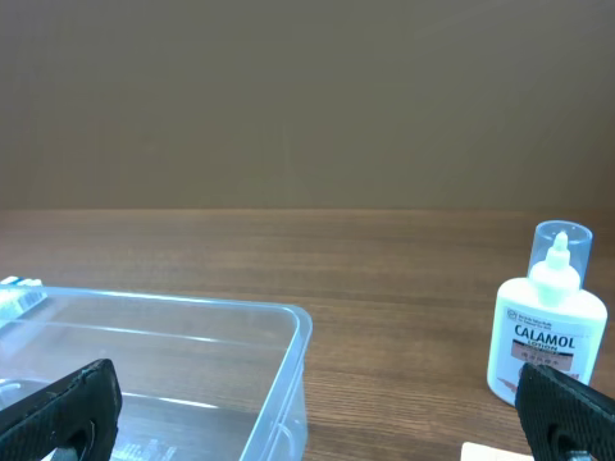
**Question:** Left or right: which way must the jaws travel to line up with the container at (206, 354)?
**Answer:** left

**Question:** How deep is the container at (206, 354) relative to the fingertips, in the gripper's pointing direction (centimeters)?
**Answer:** 16 cm

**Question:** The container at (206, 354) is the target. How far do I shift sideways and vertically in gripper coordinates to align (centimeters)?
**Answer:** left 9 cm; down 14 cm

